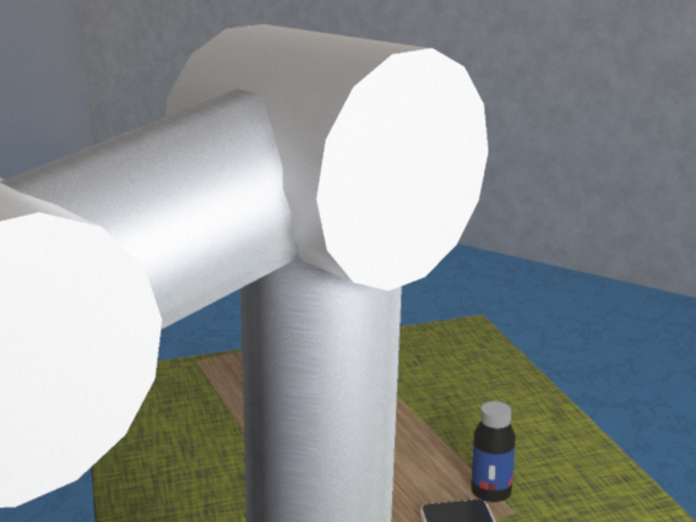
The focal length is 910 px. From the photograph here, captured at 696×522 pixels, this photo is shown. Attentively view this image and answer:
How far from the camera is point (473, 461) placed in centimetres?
94.4

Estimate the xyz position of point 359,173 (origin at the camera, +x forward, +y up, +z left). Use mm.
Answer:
(371, 36, -5)

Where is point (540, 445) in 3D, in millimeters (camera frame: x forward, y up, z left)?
(1041, -211, -221)

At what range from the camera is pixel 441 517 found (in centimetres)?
90.8

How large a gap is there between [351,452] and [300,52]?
0.193 m

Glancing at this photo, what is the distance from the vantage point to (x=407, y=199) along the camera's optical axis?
39.5 cm

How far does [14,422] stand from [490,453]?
68.3 cm

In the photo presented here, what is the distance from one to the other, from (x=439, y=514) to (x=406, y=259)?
57.2 cm

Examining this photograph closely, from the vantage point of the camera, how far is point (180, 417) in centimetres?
110.3

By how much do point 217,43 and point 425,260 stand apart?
0.469 feet

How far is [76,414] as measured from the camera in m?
0.322

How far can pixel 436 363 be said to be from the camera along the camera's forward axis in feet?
4.019

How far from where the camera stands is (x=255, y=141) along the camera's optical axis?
0.371 metres

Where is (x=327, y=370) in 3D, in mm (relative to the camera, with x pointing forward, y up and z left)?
(427, -52, 10)

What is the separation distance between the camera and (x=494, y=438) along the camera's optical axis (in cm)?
91.8

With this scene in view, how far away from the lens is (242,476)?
990 millimetres

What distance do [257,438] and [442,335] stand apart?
34.12 inches
